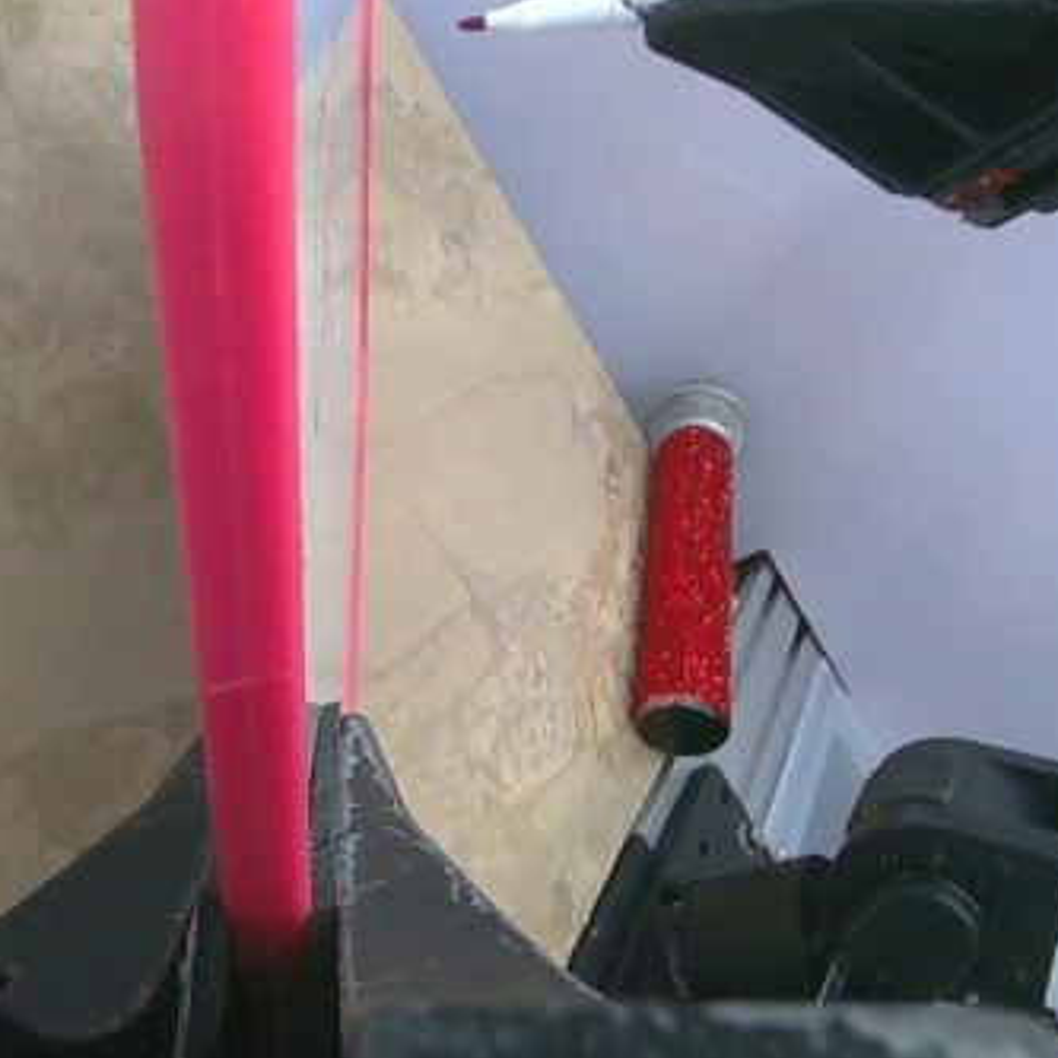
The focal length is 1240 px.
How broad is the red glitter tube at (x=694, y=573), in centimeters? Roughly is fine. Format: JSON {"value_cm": 4}
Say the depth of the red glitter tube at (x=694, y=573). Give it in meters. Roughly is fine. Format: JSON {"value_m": 0.57}
